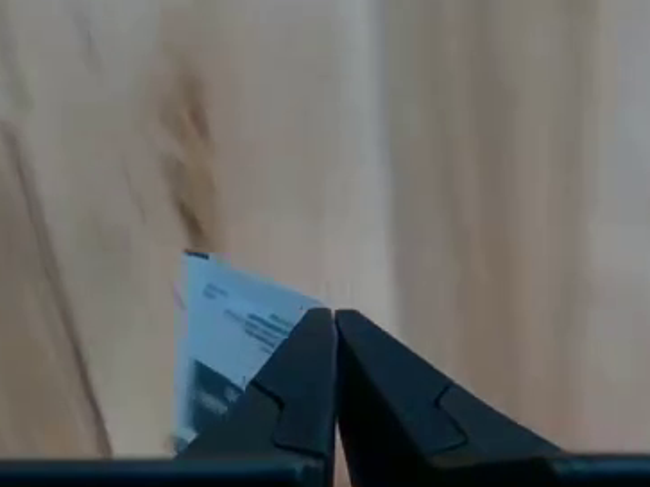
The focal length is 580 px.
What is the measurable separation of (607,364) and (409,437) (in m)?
0.15

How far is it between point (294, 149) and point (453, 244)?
0.174ft

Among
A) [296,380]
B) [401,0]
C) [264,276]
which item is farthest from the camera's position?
[264,276]

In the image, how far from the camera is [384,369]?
0.263 feet

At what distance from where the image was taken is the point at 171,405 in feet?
0.58

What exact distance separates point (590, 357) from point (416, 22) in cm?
11.3

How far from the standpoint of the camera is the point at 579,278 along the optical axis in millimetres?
176

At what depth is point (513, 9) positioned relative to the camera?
150 millimetres

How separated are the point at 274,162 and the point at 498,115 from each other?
61 mm

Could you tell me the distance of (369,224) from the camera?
0.541 feet

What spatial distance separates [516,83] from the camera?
156 mm

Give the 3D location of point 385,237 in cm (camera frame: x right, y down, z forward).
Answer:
(1.7, -0.2, 16.6)

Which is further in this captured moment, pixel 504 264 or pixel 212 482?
pixel 504 264

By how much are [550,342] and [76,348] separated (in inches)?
5.62

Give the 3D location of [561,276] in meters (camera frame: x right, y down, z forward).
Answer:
(0.068, 0.010, 0.175)

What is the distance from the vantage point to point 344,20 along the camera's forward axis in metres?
0.15

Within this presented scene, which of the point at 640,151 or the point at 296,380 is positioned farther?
the point at 640,151

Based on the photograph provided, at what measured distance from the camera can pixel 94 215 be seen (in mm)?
157

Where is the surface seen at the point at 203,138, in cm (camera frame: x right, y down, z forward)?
(-3.3, -2.8, 15.3)

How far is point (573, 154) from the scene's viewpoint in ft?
0.54

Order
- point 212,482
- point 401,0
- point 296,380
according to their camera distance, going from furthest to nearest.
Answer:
point 401,0 > point 296,380 > point 212,482

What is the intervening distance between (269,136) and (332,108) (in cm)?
1.8
